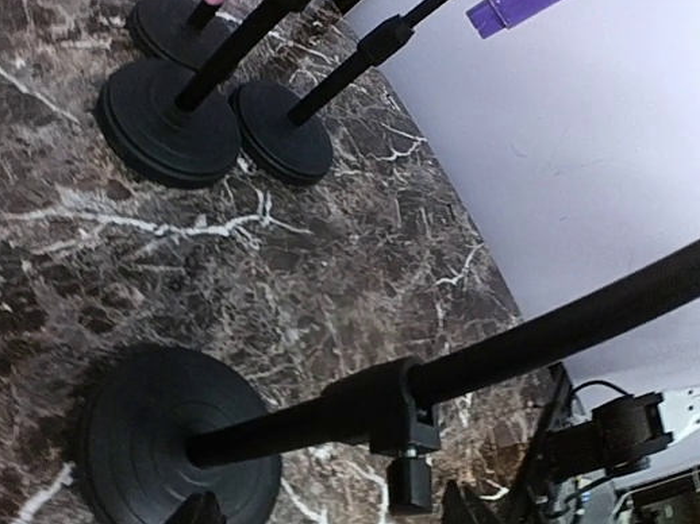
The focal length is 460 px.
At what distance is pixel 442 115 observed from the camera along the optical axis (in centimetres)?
71.8

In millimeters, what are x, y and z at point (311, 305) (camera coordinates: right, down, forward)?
(-28, 31, 331)

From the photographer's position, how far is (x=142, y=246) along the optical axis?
24.8cm

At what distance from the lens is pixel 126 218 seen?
0.247 metres

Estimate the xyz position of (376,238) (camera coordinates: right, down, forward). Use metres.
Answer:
(0.025, -0.022, 0.436)

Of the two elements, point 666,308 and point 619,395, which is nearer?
point 666,308

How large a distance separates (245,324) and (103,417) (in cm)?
11.6

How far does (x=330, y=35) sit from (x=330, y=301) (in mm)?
435

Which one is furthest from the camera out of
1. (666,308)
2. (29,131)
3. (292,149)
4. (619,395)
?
(619,395)

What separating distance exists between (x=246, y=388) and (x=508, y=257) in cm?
57.2

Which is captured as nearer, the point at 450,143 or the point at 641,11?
the point at 641,11

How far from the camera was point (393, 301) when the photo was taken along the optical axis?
410 mm

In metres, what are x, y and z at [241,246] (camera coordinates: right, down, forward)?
(-0.073, -0.011, 0.306)

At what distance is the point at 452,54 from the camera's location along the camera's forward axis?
0.685 meters

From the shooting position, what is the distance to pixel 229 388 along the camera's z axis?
0.228 meters

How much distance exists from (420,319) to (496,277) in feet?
0.788

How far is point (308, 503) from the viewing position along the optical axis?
251mm

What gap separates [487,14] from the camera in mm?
288

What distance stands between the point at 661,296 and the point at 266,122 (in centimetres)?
33.1

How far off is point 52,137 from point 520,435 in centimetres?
52.6

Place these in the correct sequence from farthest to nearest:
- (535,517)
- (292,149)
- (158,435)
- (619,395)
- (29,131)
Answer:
(619,395)
(535,517)
(292,149)
(29,131)
(158,435)

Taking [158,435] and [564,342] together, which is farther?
[158,435]

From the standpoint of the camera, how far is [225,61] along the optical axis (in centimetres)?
25.8
